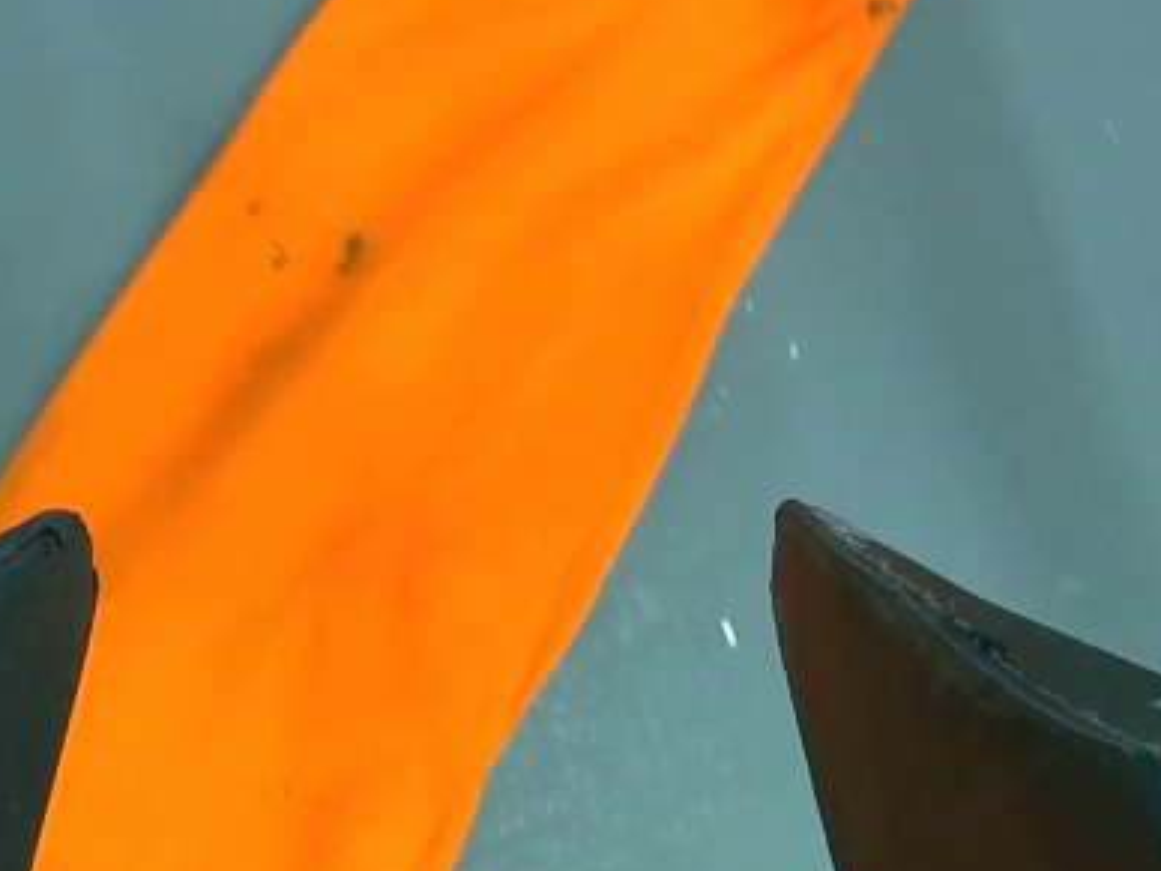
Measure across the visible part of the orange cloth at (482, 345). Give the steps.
True size ≈ 14.7 cm
Opposite edges: (193, 200), (672, 440)
Apparent size = √((672 − 193)² + (440 − 200)²) = 536 px
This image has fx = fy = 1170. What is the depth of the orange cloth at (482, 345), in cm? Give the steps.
Distance = focal length × true size / apparent size = 1170 × 14.7 / 536 = 32.1 cm
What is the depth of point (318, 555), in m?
0.297
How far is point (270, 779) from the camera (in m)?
0.287
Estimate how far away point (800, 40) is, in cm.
37.0
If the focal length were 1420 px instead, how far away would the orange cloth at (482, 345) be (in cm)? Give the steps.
Distance = focal length × true size / apparent size = 1420 × 14.7 / 536 = 38.9 cm
